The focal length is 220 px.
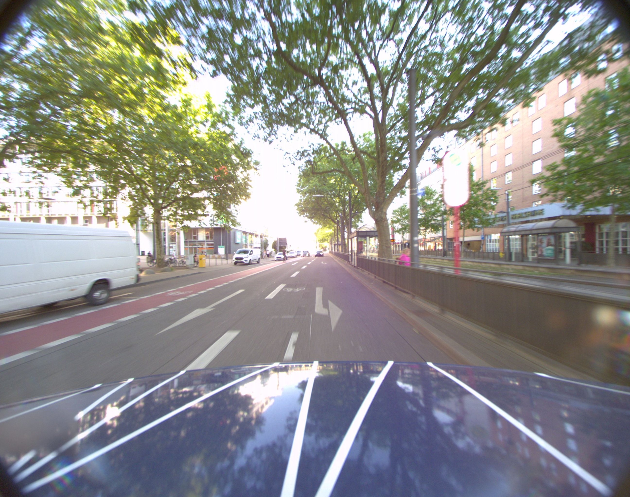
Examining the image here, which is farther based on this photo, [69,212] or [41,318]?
[69,212]

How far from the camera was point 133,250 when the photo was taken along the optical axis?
8.53 meters

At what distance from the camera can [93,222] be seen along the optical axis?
159ft

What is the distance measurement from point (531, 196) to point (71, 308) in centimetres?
4567

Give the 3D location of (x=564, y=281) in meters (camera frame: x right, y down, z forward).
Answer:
(11.98, 1.48, 10.69)

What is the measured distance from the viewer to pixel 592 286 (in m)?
9.35

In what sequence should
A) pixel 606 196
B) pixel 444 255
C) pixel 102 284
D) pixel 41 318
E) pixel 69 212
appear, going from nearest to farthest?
pixel 41 318 < pixel 102 284 < pixel 606 196 < pixel 444 255 < pixel 69 212

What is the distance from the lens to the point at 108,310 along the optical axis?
7061 millimetres

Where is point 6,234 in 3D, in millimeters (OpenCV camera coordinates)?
(-7263, -399, 5195)

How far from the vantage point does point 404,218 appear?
4420cm

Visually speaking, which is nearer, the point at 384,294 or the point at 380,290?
the point at 384,294

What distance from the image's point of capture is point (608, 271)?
11.8 m

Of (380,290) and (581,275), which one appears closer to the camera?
(380,290)

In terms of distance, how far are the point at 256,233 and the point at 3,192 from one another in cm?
5268

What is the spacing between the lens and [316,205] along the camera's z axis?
3378cm

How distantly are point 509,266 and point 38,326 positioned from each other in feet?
78.5

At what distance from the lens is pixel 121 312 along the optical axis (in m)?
6.71

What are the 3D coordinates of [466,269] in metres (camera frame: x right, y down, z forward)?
(11.46, 1.43, 16.91)

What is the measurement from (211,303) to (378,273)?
652 cm

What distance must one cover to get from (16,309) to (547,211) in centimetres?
3394

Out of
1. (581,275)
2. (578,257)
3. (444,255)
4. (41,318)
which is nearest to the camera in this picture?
(41,318)

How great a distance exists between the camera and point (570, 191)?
1290 cm

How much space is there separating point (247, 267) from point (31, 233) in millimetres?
18343
